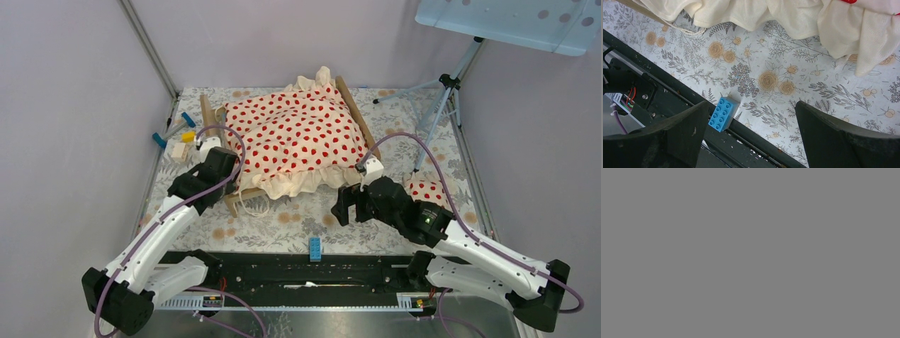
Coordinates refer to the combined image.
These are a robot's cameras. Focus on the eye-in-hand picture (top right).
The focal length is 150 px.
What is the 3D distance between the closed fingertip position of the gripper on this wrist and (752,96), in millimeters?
177

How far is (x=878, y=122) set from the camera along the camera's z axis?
257mm

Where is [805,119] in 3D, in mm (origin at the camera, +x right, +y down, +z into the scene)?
(43, 27, 122)

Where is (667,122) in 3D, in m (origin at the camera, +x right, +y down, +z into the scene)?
(-0.052, 0.022, 0.092)

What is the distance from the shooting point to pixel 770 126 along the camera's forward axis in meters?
0.312

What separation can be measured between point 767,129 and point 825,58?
0.594 feet

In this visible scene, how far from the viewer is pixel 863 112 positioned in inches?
10.40

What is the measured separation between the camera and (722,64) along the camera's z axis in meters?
0.351

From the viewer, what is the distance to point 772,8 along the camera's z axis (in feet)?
0.667

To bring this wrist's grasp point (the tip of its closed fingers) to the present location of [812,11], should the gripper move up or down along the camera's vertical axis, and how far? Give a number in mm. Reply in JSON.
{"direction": "up", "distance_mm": 111}

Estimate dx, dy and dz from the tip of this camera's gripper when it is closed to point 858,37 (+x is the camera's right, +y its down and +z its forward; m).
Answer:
(0.122, -0.074, 0.024)

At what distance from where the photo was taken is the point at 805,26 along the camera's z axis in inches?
8.21

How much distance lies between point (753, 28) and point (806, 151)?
7.70 inches

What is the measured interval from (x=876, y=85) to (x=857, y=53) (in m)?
0.104

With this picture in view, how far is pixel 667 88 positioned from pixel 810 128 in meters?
0.400

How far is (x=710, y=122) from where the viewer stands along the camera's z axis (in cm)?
30.8

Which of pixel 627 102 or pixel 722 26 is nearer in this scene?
pixel 722 26

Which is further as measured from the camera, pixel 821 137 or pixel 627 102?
pixel 627 102

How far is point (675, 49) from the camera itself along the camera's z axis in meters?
0.395

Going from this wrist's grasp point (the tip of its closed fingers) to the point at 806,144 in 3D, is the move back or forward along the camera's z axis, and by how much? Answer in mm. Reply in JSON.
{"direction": "back", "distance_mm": 28}

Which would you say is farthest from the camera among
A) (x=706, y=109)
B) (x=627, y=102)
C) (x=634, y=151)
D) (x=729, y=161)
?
(x=627, y=102)

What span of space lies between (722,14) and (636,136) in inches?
8.45

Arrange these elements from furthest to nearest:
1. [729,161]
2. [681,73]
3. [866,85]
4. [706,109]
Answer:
[681,73], [729,161], [866,85], [706,109]

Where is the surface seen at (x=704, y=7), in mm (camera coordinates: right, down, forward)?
(-70, -112, 216)

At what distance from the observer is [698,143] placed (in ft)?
0.392

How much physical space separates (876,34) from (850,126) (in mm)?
130
